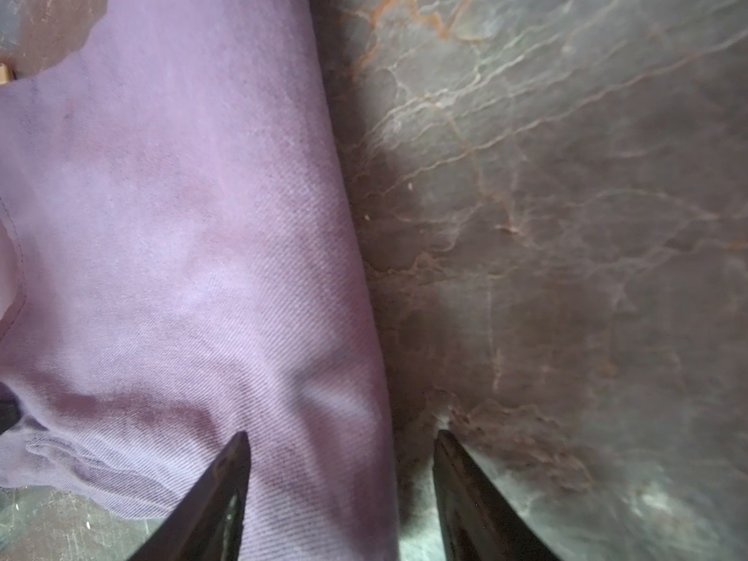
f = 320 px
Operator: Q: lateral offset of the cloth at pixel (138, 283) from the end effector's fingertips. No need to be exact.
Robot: About 9 cm to the left.
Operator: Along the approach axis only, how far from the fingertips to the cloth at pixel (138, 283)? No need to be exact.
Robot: About 7 cm.
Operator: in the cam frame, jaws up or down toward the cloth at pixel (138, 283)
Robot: I'd say up.
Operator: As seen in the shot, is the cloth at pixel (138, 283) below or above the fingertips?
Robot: The cloth at pixel (138, 283) appears above the fingertips in the shot.
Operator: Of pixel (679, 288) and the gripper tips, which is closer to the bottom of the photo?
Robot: The gripper tips are closer to the bottom edge than pixel (679, 288).
